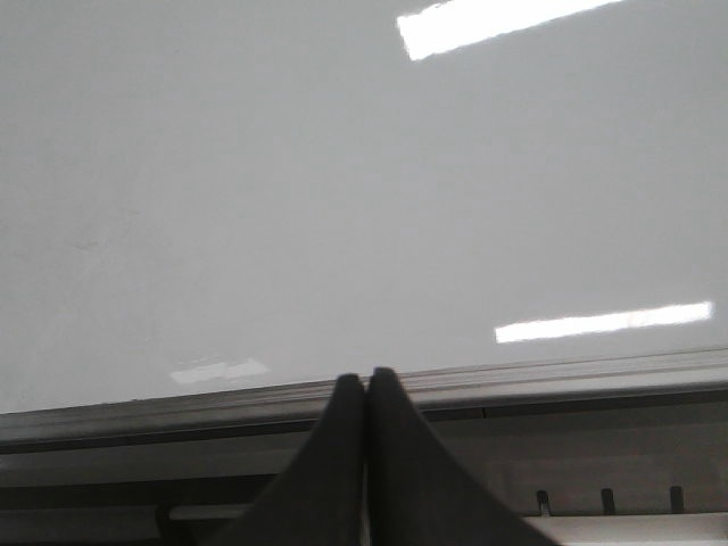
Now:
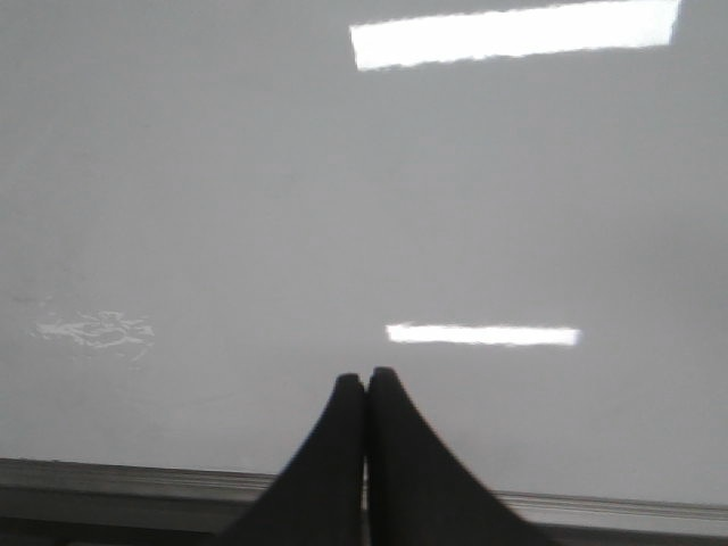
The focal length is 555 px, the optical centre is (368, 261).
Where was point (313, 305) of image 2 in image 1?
[370, 188]
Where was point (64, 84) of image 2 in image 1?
[99, 33]
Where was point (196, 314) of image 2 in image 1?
[250, 224]
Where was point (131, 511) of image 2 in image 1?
[215, 446]
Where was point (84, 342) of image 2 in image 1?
[146, 275]
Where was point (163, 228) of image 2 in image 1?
[206, 145]
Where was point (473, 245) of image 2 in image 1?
[543, 80]
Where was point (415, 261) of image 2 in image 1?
[477, 114]
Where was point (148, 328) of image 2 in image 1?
[205, 248]
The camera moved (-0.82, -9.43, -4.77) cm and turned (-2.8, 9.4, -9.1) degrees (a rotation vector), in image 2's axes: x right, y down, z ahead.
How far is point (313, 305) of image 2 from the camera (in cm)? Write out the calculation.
Same point in image 1: (370, 188)
Lens distortion: small
Corrected for the turn = (370, 188) rotated by (2.8, -9.4, 9.1) degrees = (292, 153)
Shift in y = 153 − 305 = -152 px
Pixels from centre = 153 − 261 = -108 px
Depth = (focal length × move down − pixels from centre × move ahead) ÷ shift = (555 × (-9.43) − (-108) × (-4.77)) ÷ (-152) = (-5233.65 − 515.16) ÷ (-152) = -5748.81 ÷ (-152) = 37.8 cm
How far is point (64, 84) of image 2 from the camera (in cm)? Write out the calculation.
Same point in image 1: (99, 33)
Lens distortion: small
Corrected for the turn = (99, 33) rotated by (2.8, -9.4, 9.1) degrees = (16, -76)
Shift in y = -76 − 84 = -160 px
Pixels from centre = -76 − 261 = -337 px
Depth = (focal length × move down − pixels from centre × move ahead) ÷ shift = (555 × (-9.43) − (-337) × (-4.77)) ÷ (-160) = (-5233.65 − 1607.49) ÷ (-160) = -6841.14 ÷ (-160) = 42.8 cm
